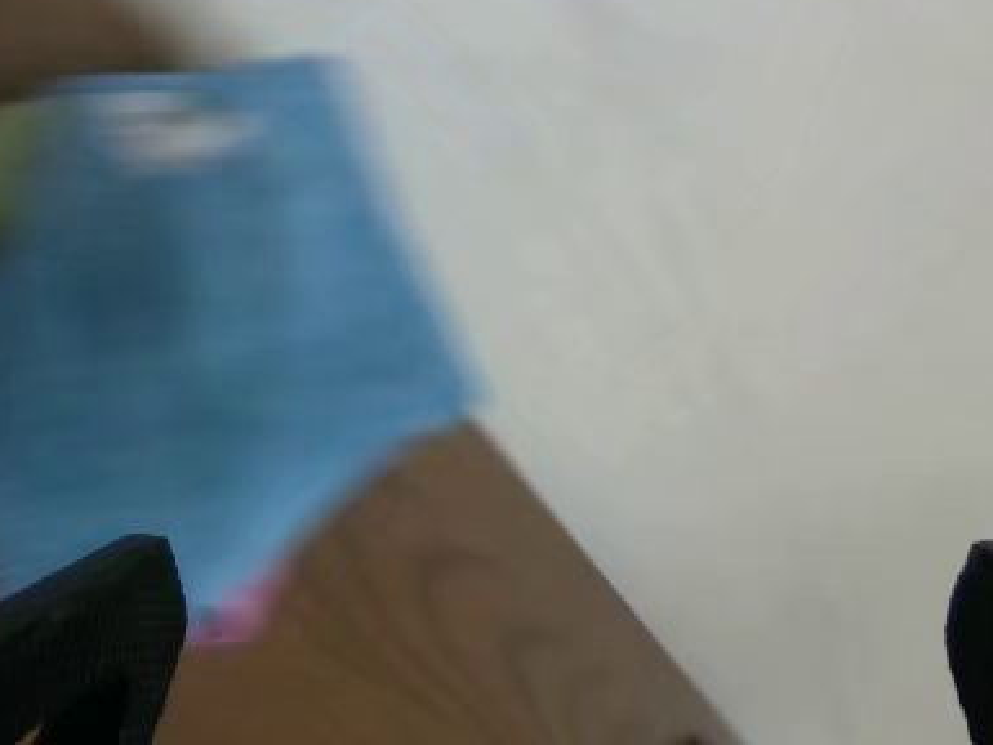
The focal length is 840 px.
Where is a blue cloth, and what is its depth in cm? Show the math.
Position in the image: (181, 367)
Edges: (24, 186), (303, 534)
Span in pixels = √((303 - 24)² + (534 - 186)²) = 446 px
Physical span ≈ 10.7 cm
Distance = focal length × physical span / span in pixels = 840 × 10.7 / 446 = 20.2 cm
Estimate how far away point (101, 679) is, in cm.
8.1
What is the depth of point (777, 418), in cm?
53.2
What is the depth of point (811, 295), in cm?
45.1
